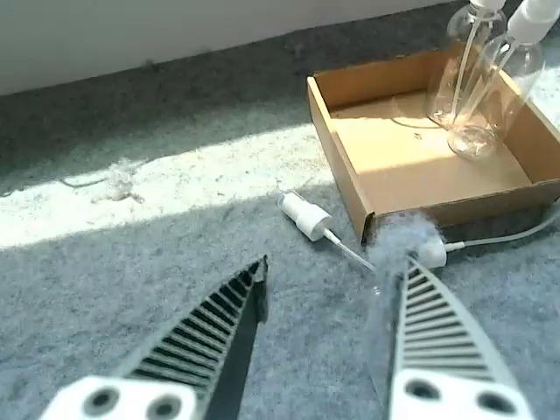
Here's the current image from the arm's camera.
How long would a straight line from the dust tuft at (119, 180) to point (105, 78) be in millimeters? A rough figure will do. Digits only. 151
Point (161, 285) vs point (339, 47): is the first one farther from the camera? Nope
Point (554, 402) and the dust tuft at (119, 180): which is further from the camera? dust tuft at (119, 180)
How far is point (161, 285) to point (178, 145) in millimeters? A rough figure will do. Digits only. 137
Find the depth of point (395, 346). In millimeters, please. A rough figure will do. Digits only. 91
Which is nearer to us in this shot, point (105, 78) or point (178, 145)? point (178, 145)
